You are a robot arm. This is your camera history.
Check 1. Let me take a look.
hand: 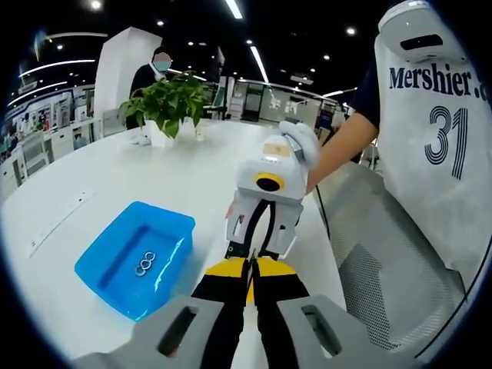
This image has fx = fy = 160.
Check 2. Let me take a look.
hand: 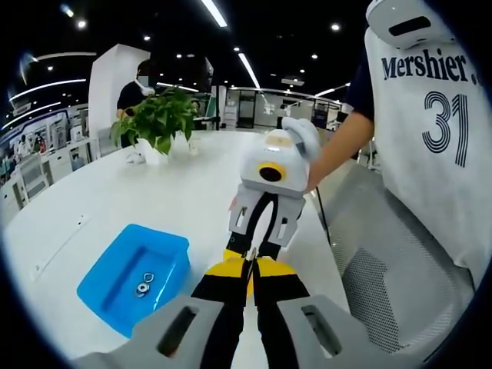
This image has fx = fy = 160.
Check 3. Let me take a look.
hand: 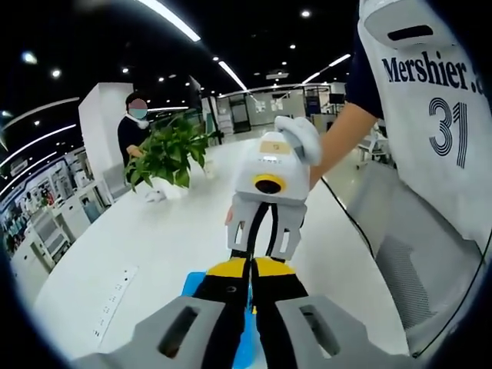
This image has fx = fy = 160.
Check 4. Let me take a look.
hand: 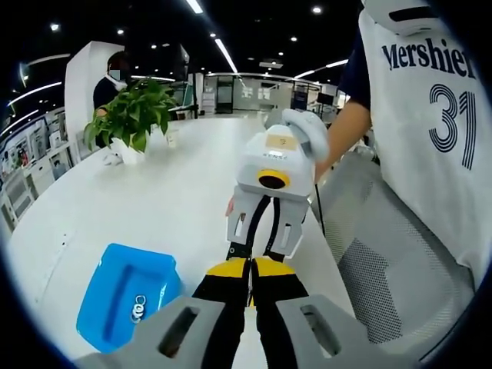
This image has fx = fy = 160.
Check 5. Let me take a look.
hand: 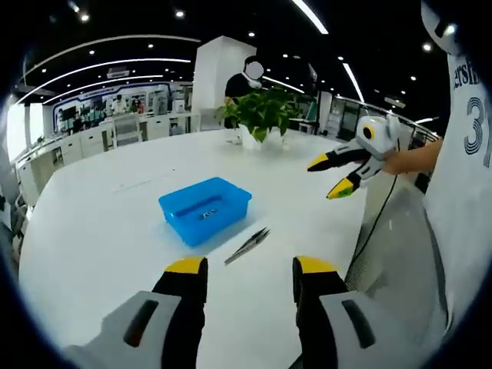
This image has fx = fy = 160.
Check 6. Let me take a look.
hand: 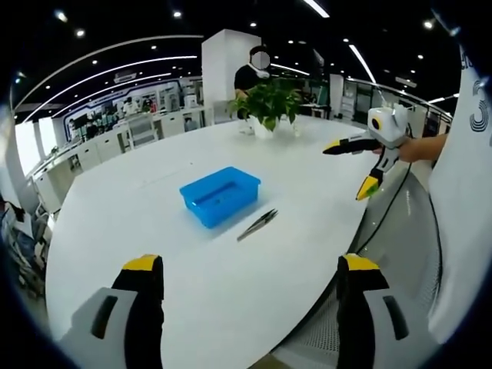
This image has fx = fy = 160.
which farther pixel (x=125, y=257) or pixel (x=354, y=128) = pixel (x=354, y=128)
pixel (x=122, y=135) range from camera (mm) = 1982
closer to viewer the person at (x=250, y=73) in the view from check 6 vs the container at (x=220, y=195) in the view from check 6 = container
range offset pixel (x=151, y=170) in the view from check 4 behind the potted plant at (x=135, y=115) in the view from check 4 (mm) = 117
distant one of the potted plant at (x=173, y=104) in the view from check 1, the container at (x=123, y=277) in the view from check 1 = potted plant
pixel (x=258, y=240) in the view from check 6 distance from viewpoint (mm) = 306
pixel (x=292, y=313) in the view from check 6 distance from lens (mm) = 175
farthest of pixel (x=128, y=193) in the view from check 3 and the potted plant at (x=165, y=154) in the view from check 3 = pixel (x=128, y=193) in the view from check 3
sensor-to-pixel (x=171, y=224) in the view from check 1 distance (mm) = 233
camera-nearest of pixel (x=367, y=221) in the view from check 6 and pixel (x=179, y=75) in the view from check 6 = pixel (x=367, y=221) in the view from check 6
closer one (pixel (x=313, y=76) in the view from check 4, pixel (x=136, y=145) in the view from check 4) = pixel (x=136, y=145) in the view from check 4
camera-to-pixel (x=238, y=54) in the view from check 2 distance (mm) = 3144
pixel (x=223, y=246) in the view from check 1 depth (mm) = 254
